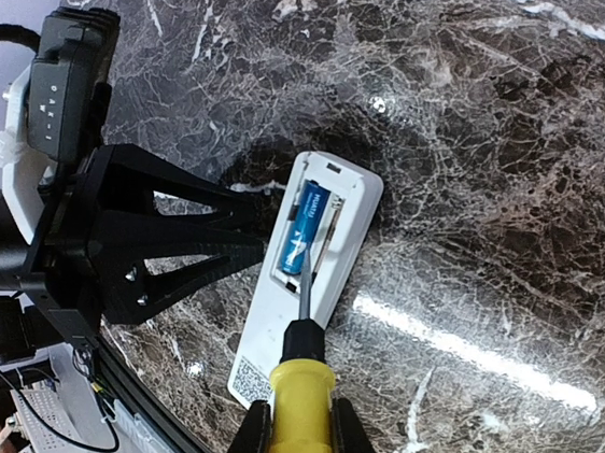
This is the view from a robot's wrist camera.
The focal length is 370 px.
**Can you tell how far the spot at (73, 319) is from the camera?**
13.3 centimetres

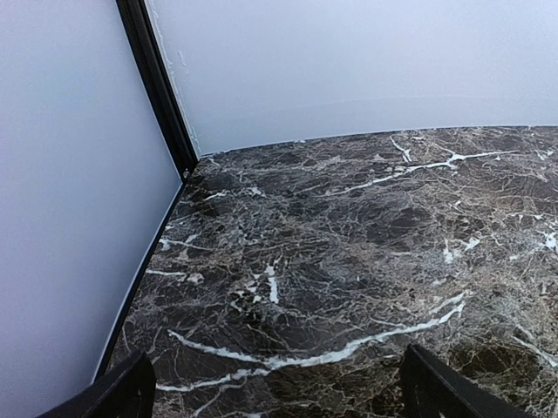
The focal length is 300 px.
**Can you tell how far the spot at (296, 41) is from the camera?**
36.4 centimetres

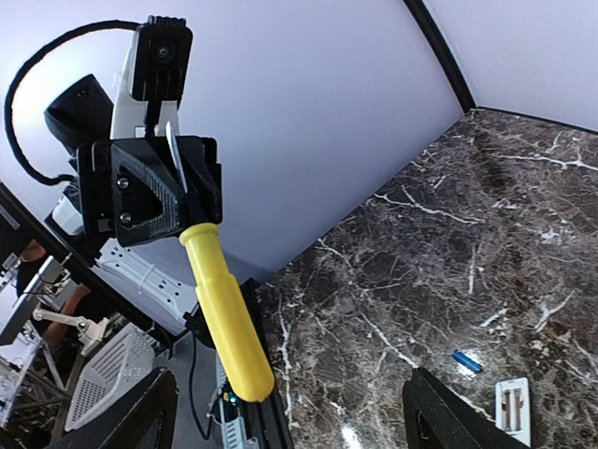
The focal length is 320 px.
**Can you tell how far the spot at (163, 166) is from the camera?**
15.7 centimetres

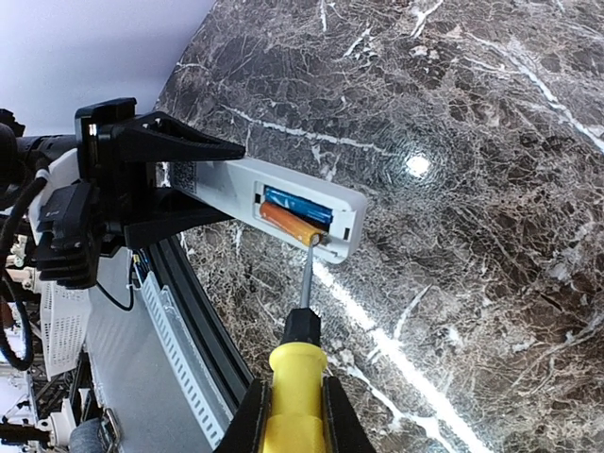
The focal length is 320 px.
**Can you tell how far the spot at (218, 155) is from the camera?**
18.5 centimetres

